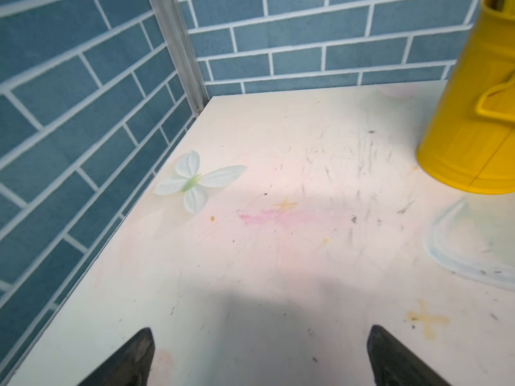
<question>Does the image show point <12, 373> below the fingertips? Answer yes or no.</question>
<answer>Yes</answer>
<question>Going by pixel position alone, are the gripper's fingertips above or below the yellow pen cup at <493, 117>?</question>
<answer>Below</answer>
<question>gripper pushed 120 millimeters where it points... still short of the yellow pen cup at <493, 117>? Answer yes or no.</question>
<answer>No</answer>
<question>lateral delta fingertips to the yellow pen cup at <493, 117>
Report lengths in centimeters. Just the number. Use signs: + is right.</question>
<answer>16.0</answer>
